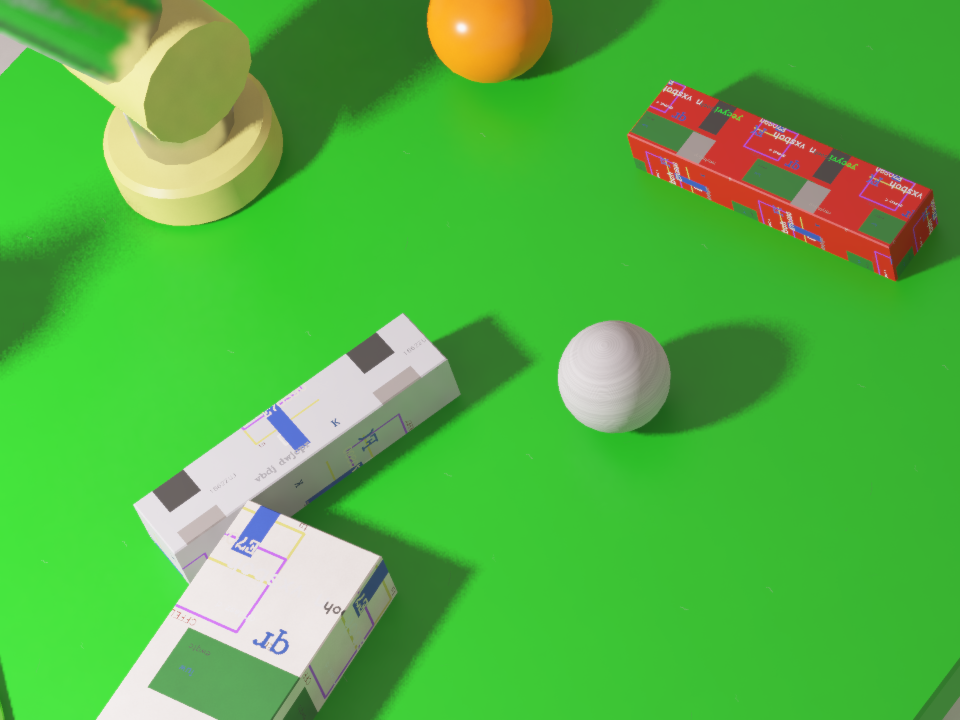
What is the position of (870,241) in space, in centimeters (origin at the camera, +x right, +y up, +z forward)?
(21.9, 6.6, 201.4)

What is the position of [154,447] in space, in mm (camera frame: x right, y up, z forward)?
(-188, -51, 2077)

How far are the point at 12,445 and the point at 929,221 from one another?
0.547m

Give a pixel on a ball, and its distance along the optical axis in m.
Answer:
(614,376), 1.967 m

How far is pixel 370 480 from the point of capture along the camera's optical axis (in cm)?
203.2

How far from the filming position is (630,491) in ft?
6.532

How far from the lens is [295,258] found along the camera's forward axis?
2.135 meters

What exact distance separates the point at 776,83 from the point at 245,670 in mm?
492

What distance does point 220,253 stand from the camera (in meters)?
2.149

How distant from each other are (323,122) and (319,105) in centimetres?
1.4

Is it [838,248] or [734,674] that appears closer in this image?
[734,674]

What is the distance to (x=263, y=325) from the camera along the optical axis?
2111 millimetres

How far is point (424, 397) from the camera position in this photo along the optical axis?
2.033 m

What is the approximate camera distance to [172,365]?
83.01 inches

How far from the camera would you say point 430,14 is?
7.058 ft

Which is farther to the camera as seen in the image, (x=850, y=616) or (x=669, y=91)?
(x=669, y=91)

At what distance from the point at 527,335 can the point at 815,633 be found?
267mm
